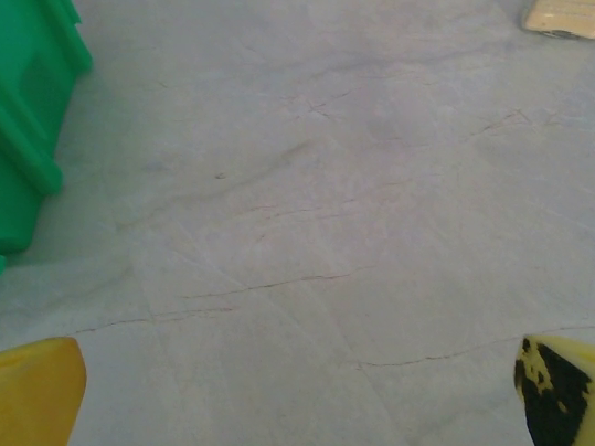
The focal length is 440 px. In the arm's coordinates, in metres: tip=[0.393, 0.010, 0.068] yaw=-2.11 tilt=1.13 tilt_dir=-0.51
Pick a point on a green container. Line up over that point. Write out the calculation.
Green container: at (16, 55)
Going straight down, the gripper lands at: (310, 416)
Error right in the image ≈ -0.118 m
Error up in the image ≈ 0.130 m
Image right, in the arm's axes = (cos(yaw), sin(yaw)) = (cos(-2.11), sin(-2.11)) = (-0.513, -0.858)
Image up, in the arm's axes = (-sin(yaw), cos(yaw)) = (0.858, -0.513)
Move = error right × image right + error up × image up = -0.118 × (-0.513, -0.858) + 0.130 × (0.858, -0.513) = (0.172, 0.035) m
Goal = tip + move = (0.393, 0.010) + (0.172, 0.035) = (0.565, 0.045) m
Length of the move = √(0.172² + 0.035²) = 0.176 m
Lined up before the move (within 0.02 m)? 0.176 ≥ 0.02, so no
